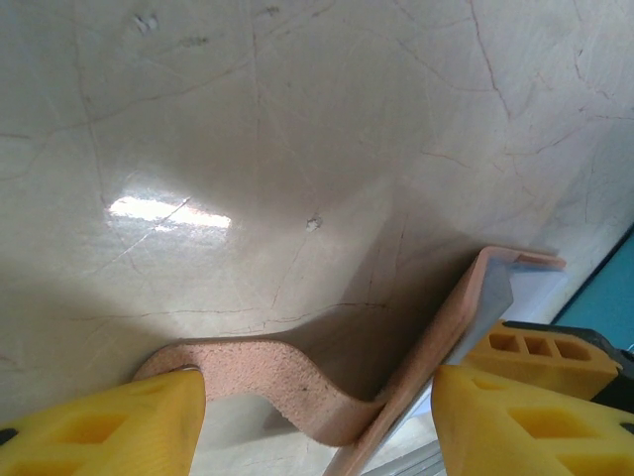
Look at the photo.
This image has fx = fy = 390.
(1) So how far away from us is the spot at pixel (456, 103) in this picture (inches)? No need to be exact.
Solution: It's about 4 inches away.
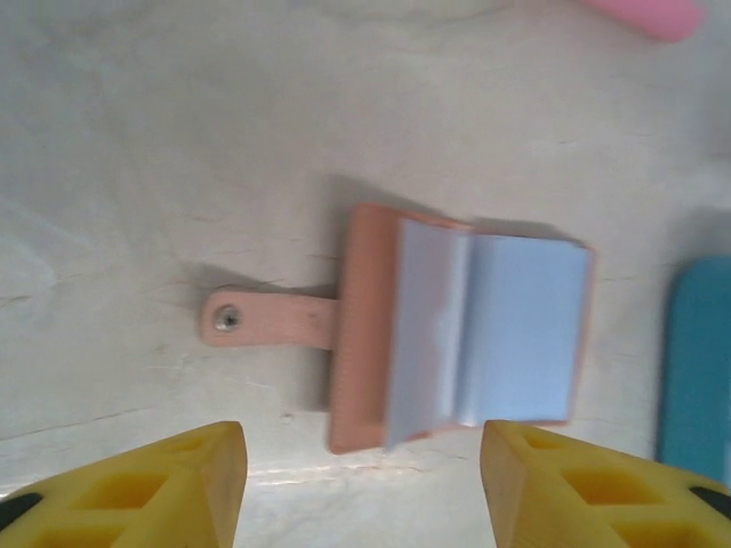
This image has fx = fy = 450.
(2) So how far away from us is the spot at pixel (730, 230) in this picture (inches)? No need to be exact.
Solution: It's about 12 inches away.
